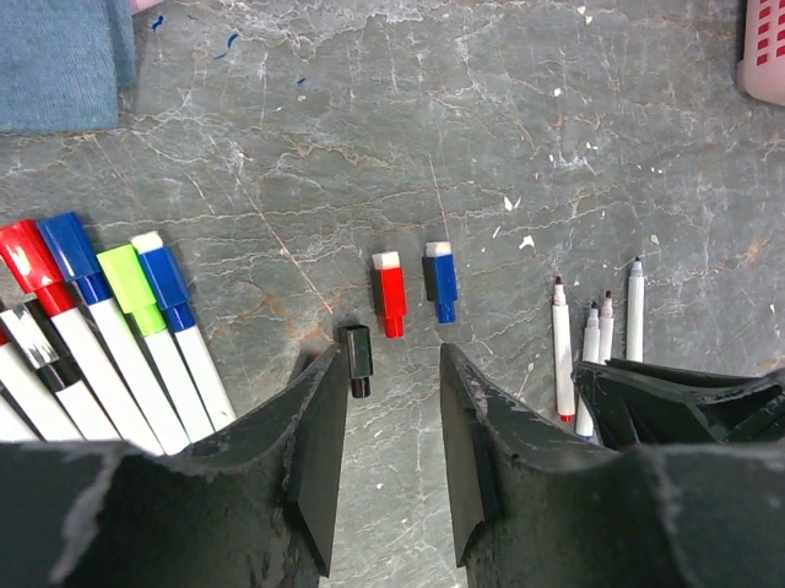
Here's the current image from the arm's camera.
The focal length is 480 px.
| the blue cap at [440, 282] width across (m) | 0.016 |
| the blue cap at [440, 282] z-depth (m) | 0.235 |
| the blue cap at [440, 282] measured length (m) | 0.042 |
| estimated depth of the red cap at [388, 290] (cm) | 22.3 |
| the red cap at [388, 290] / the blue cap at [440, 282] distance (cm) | 2.9 |
